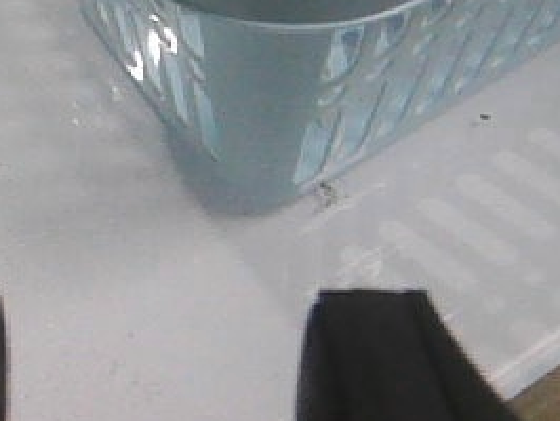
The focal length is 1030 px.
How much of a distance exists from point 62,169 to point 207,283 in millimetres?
79

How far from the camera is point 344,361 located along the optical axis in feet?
0.340

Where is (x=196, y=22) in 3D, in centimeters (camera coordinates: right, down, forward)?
(-2.5, -5.8, 31.5)

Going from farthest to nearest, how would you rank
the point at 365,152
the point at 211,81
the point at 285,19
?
the point at 365,152
the point at 211,81
the point at 285,19

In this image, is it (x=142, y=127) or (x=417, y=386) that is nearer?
(x=417, y=386)

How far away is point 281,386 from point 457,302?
2.97 inches

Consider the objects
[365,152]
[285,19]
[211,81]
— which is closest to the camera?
[285,19]

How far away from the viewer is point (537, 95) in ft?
1.474

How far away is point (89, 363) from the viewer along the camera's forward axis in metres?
0.386

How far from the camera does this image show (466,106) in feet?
1.457

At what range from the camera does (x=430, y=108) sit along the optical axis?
0.420m

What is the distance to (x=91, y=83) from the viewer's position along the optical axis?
0.443 metres

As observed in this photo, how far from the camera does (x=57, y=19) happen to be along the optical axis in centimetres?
45.8

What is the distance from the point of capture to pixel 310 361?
0.367 feet

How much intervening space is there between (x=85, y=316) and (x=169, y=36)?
0.117 m

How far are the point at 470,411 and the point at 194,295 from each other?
0.307 metres

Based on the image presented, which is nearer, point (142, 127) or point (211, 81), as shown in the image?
point (211, 81)

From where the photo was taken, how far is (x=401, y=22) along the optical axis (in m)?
0.319

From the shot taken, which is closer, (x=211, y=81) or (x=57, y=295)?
(x=211, y=81)

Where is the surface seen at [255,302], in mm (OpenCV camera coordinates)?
(-9, 35, 400)

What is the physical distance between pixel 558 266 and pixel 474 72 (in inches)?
3.18

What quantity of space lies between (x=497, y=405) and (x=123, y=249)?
0.319 metres

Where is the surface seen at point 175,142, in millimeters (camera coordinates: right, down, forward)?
(-43, -28, 431)
